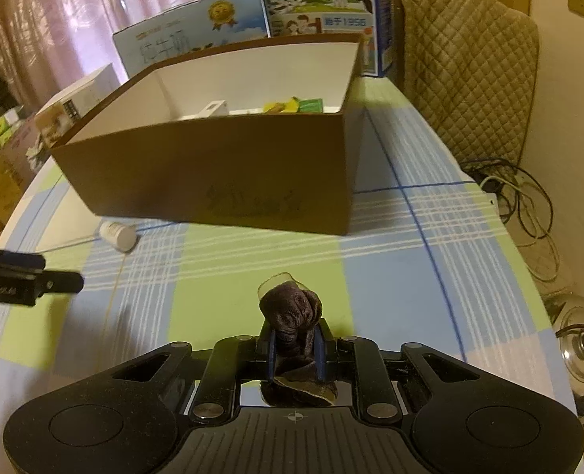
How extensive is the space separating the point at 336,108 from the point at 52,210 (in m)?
0.495

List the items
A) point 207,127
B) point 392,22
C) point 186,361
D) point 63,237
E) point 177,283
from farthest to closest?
point 392,22, point 63,237, point 177,283, point 207,127, point 186,361

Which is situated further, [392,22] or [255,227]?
[392,22]

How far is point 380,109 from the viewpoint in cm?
39.2

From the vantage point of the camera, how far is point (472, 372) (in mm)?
64

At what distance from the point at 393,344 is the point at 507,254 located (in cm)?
13.8

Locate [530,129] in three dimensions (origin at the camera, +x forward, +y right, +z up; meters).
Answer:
(0.588, 0.663, 0.314)

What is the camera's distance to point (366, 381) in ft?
0.220

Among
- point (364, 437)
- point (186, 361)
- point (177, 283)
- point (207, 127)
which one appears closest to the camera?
point (364, 437)

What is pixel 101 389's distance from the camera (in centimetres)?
5.4

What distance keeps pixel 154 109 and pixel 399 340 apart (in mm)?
487

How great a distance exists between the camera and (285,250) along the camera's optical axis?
0.839 feet

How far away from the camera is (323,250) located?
0.249 meters

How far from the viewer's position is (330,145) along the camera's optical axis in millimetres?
185

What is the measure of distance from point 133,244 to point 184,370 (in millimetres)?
261

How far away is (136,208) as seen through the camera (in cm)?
30.1

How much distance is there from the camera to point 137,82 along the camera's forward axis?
376 millimetres

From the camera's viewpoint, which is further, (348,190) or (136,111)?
(136,111)

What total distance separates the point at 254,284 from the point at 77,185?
26.7cm

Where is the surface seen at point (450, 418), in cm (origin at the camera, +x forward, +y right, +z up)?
(4.8, 3.4, -3.8)

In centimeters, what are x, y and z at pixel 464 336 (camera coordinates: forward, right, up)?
(17.8, 12.4, -7.0)

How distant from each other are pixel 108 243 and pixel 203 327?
181mm

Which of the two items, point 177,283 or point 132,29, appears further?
point 132,29
